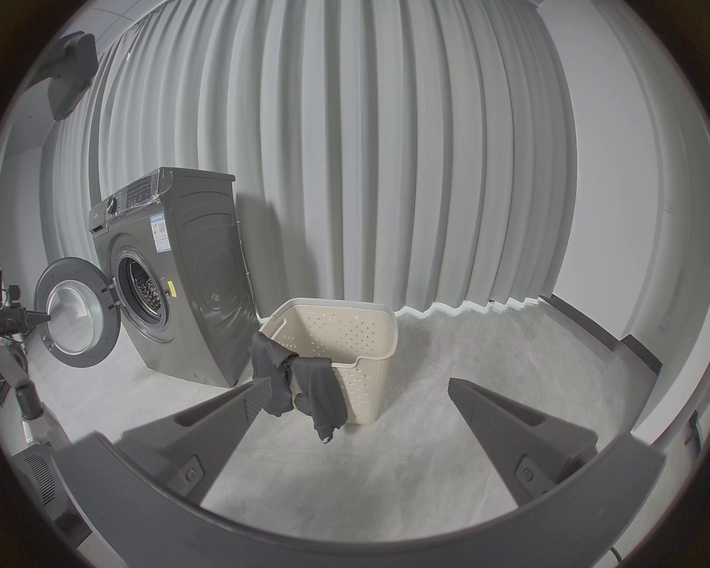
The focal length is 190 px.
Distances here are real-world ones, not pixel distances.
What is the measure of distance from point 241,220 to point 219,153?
0.412 meters

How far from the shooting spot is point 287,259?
1004 millimetres

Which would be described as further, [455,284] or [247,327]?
[455,284]

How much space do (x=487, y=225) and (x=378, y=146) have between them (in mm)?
779

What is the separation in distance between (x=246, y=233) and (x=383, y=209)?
28.91 inches

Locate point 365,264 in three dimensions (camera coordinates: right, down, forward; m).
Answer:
(0.060, -0.103, 1.062)

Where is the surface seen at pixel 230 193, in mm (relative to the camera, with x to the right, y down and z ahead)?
(-531, -381, 688)

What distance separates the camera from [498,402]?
6.3 centimetres

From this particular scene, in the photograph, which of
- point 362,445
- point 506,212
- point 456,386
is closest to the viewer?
point 456,386

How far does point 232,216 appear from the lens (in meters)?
0.722

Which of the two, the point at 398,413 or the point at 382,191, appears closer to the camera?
the point at 398,413

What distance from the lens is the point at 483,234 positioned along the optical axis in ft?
3.382

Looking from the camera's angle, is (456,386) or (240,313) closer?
(456,386)

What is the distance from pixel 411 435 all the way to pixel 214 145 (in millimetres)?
1563

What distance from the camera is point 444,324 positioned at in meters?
1.099

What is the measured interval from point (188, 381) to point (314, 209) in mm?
1060

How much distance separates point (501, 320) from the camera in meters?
1.091

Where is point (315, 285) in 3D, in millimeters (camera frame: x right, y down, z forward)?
(-238, 15, 1150)

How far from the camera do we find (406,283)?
1159 millimetres

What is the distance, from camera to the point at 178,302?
1.581 ft

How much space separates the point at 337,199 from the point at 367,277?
17.96 inches

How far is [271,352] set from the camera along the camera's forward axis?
1.419 ft

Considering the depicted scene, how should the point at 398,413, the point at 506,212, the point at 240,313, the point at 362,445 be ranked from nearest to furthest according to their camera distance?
the point at 362,445 < the point at 398,413 < the point at 240,313 < the point at 506,212
